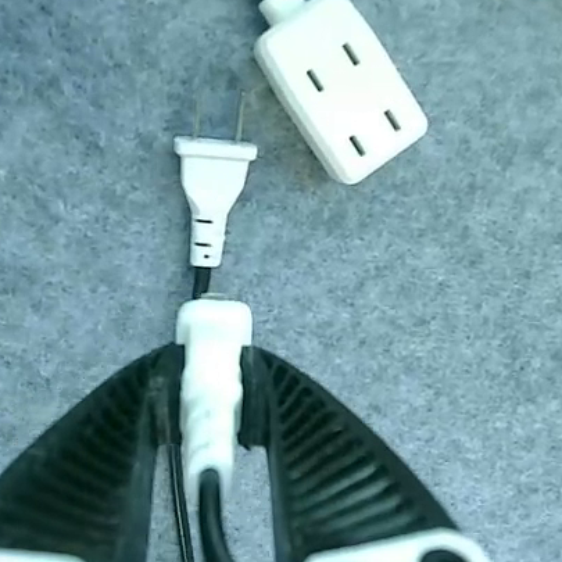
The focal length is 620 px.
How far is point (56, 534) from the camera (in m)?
0.080
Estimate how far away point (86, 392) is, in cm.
20.6
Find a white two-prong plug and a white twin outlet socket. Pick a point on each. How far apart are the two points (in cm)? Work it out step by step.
White two-prong plug: at (215, 178), depth: about 18.5 cm
White twin outlet socket: at (340, 82), depth: about 17.3 cm
Difference in the image plane: about 4.3 cm
Depth difference = 18.5 - 17.3 = 1.2 cm
Straight-line distance = sqrt(difference in the image plane^2 + depth difference^2) = sqrt(4.3^2 + 1.2^2) = 4.5 cm
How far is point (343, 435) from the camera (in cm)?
10.0
